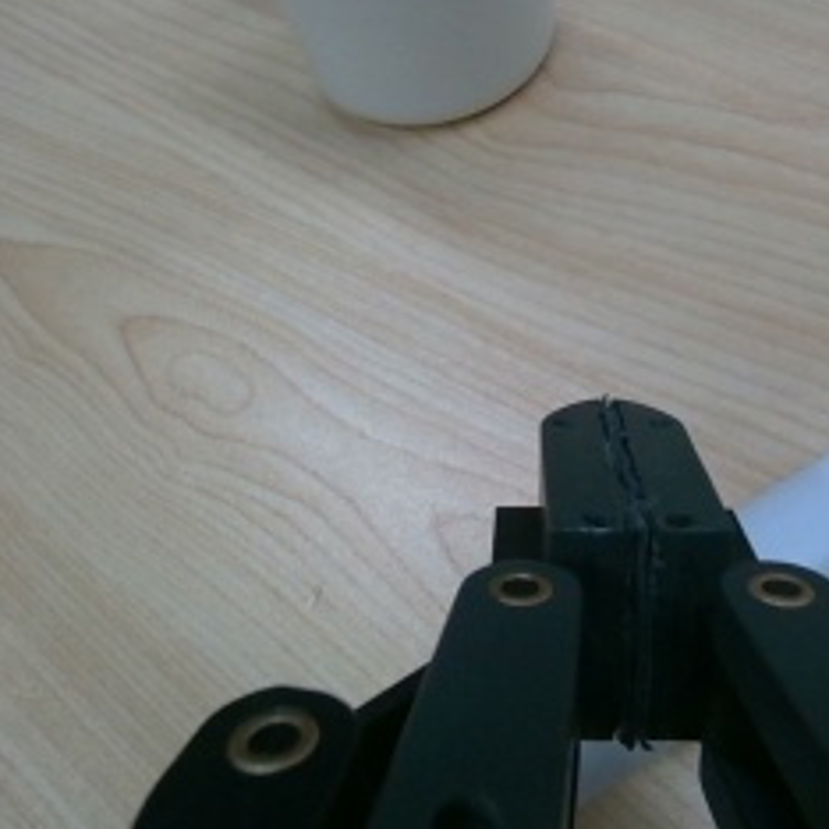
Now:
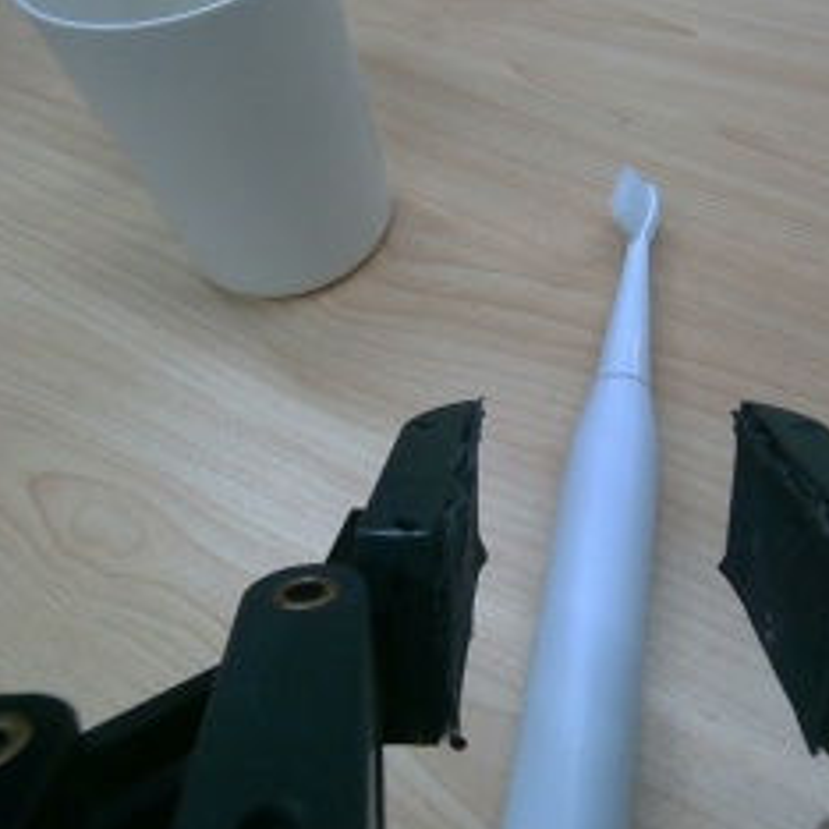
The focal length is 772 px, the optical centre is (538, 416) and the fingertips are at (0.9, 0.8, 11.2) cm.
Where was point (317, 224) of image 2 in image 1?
[471, 49]
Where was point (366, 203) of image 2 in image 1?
[529, 26]
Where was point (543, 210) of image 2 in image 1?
[742, 36]
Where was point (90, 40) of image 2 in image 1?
out of view
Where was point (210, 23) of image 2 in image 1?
out of view
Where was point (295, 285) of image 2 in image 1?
[437, 113]
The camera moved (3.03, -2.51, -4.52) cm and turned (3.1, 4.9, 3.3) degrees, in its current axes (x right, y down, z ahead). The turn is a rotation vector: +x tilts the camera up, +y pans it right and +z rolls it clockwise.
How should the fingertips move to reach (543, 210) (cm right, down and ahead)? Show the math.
Same point in image 1: (742, 36)
Lens distortion: small
Corrected for the turn = (742, 36) rotated by (-3.1, -4.9, -3.3) degrees = (649, 84)
Parallax in y = 84 - 210 = -126 px
Pixels from centre = 84 - 416 = -332 px
Depth = (focal length * move down - pixels from centre * move ahead) / parallax = (772 * (-2.51) - (-332) * (-4.52)) / (-126) = (-1937.72 - 1500.64) / (-126) = -3438.36 / (-126) = 27.3 cm
Right of the camera = (x - centre x) * depth / focal length = (543 - 538) * 27.3 / 772 = 0.2 cm
Down from the camera = (y - centre y) * depth / focal length = (210 - 416) * 27.3 / 772 = -7.3 cm
From the fingertips = (right, down, depth) - fingertips = (0.2, -7.3, 27.3) - (0.9, 0.8, 11.2) = (-0.7, -8.1, 16.1) cm
Is that point where the fingertips would close? no
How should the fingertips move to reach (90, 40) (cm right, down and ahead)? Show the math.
Same point in image 1: out of view, so can't triangulate
Depth ~ 17.2 cm
Right of the camera ~ -10.1 cm
Down from the camera ~ -8.5 cm
From the fingertips = (right, down, depth) - fingertips = (-10.1, -8.5, 17.2) - (0.9, 0.8, 11.2) = (-11.0, -9.3, 6.0) cm
Is that point where the fingertips would close? no
